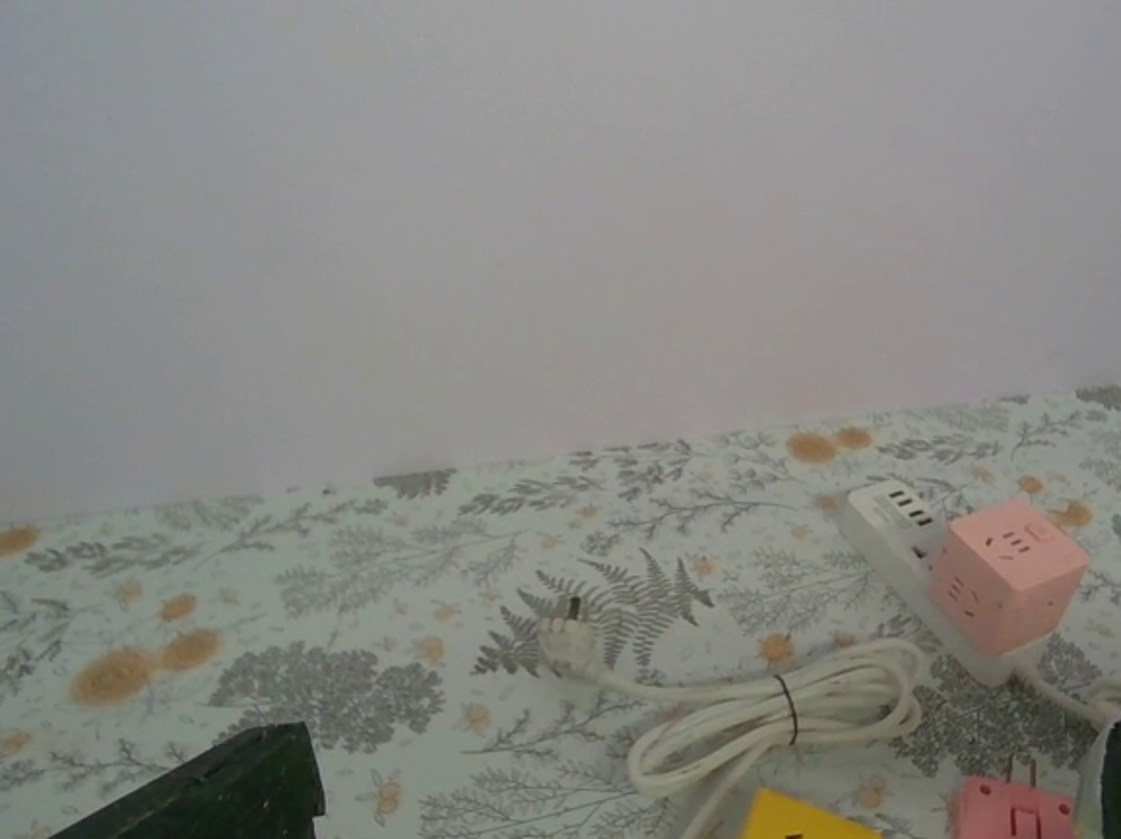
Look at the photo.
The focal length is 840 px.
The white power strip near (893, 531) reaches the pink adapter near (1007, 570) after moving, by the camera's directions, 4cm to the right, 1cm down and 11cm back.
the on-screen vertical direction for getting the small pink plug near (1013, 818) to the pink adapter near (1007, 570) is up
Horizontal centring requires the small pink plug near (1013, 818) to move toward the left.
